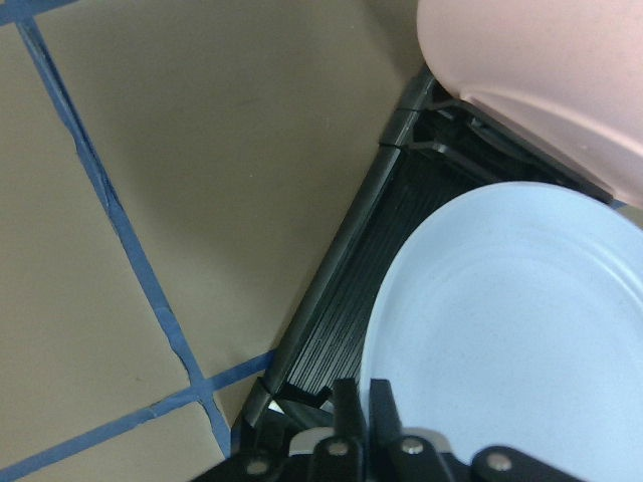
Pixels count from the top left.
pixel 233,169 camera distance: 0.278 meters.
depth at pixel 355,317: 0.285 meters.
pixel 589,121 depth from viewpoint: 0.177 meters.
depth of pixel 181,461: 0.295 meters.
